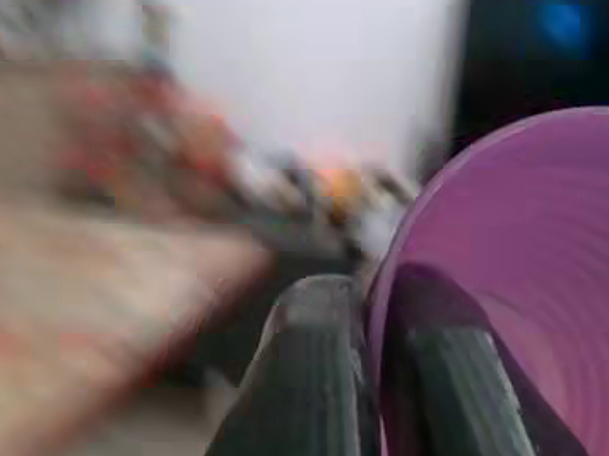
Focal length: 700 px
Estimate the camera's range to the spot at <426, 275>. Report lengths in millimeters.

Looks like 86 mm.

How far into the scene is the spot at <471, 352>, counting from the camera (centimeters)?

Depth: 6.8 cm.

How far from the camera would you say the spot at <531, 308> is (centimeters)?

I'd say 14.2 cm.

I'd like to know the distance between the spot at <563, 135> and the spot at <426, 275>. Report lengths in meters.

Estimated: 0.035 m.

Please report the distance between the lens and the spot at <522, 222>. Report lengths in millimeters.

Around 125 mm.

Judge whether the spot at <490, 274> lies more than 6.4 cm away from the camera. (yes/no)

yes

